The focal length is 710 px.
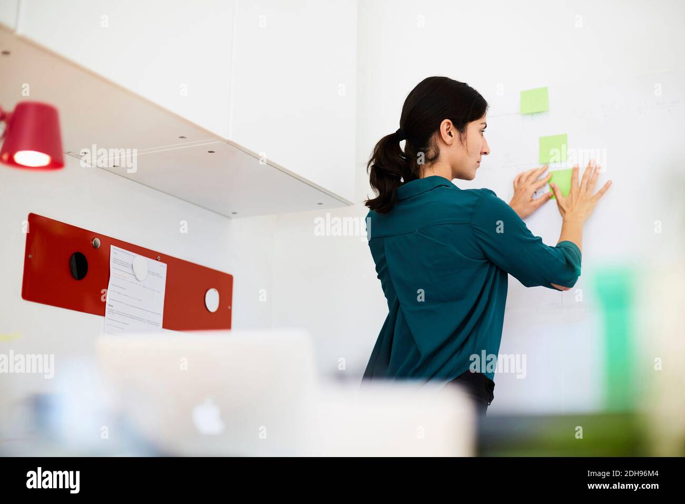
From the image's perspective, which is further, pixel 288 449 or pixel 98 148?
pixel 98 148

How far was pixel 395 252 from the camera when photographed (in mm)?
1654

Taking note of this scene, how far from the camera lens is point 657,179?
1.86m

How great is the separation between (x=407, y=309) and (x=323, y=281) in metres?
0.79

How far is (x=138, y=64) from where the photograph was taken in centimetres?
144

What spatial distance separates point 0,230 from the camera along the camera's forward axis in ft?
5.12

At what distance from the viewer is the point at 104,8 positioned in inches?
54.1

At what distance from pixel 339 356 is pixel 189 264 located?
55 centimetres

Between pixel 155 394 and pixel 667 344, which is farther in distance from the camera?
pixel 667 344

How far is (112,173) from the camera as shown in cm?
189

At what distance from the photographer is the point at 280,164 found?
1880 millimetres

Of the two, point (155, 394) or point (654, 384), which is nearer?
point (155, 394)

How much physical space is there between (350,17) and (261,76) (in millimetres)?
644

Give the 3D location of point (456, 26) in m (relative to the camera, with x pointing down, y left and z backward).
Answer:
(-0.72, -0.36, -2.29)

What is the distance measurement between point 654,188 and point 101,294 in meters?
1.45

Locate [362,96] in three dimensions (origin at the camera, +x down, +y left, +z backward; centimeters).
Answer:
(-53, -7, -242)

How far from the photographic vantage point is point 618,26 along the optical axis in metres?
2.03

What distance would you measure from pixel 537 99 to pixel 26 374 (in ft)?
5.00

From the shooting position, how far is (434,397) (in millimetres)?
710

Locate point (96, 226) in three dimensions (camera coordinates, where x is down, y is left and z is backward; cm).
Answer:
(-7, 63, -182)

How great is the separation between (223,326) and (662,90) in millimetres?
1433
